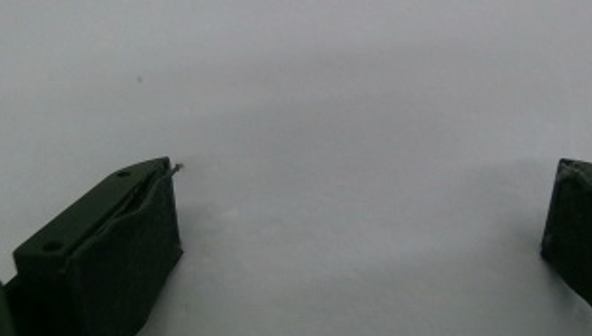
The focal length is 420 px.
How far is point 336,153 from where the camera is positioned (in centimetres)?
14.0

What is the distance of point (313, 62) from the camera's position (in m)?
0.154

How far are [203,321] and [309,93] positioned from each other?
3.23 inches

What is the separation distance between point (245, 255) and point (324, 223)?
0.086ft

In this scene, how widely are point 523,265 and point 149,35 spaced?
0.149 m

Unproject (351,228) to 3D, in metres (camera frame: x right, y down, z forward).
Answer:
(0.018, 0.019, 0.129)

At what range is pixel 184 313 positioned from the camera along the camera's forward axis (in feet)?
0.364

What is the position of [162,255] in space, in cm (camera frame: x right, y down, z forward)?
(-3.0, 2.0, 9.5)

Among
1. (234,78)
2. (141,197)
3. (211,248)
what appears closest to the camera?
(141,197)

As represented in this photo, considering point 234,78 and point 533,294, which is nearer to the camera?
point 533,294

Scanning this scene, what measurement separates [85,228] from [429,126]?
0.360 feet

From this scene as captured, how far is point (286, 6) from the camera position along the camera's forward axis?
0.165 meters

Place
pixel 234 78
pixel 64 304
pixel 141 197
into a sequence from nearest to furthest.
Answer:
1. pixel 64 304
2. pixel 141 197
3. pixel 234 78

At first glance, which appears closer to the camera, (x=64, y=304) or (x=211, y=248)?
(x=64, y=304)

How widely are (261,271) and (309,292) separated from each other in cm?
1.6

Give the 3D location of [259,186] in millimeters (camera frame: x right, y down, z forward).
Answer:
(-12, 6, 136)

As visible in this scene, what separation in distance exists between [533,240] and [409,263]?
0.036m

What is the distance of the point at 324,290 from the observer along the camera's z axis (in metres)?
0.123

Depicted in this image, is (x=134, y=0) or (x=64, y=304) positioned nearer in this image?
(x=64, y=304)

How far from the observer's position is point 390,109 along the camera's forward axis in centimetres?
14.5

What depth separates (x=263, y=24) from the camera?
16.2cm

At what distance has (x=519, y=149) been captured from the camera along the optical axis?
0.137 meters

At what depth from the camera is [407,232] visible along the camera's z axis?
0.128 meters
